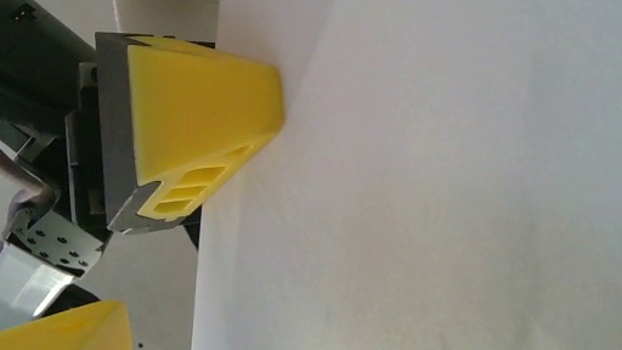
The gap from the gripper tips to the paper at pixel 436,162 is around 4.8 centimeters.
